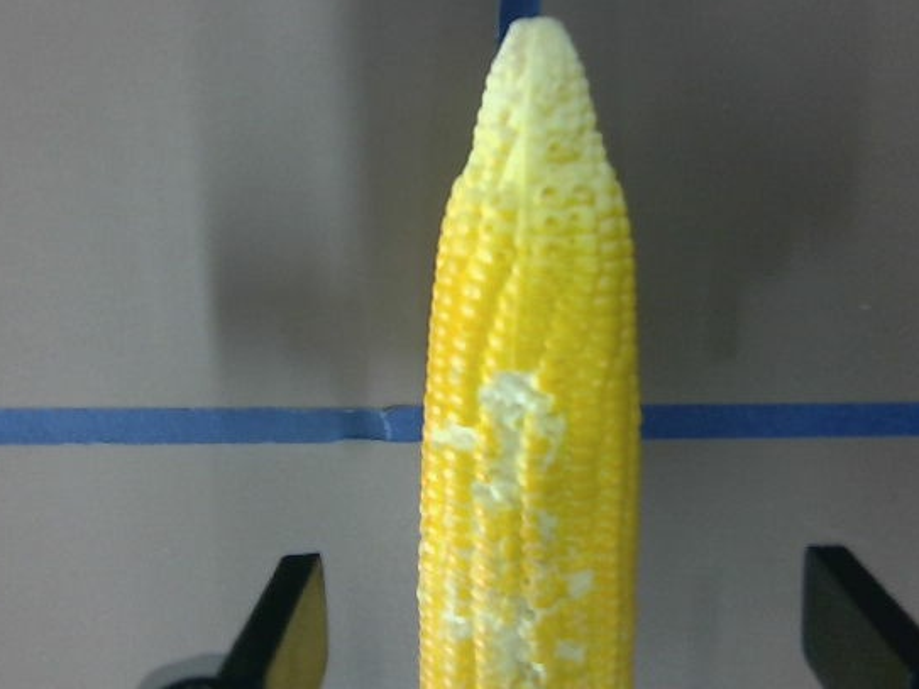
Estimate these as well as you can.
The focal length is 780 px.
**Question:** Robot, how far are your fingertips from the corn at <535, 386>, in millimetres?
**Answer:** 40

